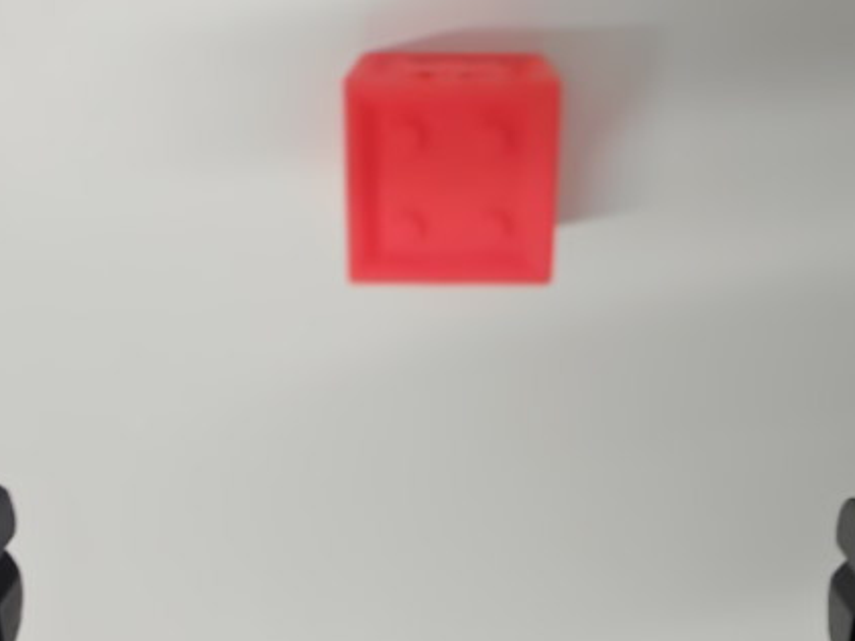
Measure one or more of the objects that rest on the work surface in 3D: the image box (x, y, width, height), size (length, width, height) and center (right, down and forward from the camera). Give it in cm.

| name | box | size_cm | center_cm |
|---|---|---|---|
| red plastic block | [346, 53, 214, 230] | [5.5, 5.2, 5.2] | [0.7, -4.5, 28.2] |

